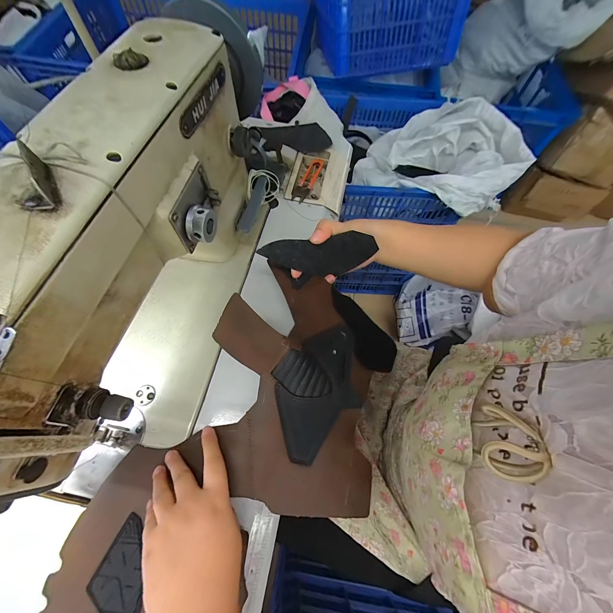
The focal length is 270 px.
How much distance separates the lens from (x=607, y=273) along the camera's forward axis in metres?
0.217

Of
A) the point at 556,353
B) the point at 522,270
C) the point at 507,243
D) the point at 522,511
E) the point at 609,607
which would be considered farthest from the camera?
the point at 507,243

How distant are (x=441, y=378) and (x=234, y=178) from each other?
37.9 centimetres

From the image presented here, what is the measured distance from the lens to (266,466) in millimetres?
298

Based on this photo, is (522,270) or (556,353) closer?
(556,353)

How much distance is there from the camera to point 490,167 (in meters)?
0.682

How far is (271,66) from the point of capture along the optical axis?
1.313 metres

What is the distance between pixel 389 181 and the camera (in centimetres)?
72.4

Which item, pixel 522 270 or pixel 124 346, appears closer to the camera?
pixel 522 270

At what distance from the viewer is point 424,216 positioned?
2.564 ft

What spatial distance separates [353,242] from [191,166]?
200 millimetres

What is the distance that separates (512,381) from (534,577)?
127mm

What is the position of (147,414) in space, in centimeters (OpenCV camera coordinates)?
(-19.7, 13.4, 33.5)

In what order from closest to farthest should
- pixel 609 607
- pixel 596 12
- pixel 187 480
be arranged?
pixel 609 607 < pixel 187 480 < pixel 596 12

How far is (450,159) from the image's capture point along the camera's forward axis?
756mm

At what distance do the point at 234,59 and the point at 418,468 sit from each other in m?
0.527

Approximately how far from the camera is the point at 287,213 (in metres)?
0.470

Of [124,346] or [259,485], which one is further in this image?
[124,346]

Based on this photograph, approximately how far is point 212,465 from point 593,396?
31.6 centimetres

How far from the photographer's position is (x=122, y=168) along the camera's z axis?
0.657ft

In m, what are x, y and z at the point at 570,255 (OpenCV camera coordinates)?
(0.252, -0.049, 0.259)

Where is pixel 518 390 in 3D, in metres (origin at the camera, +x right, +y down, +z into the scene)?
(0.173, 0.068, 0.221)

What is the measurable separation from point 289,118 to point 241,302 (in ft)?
2.051
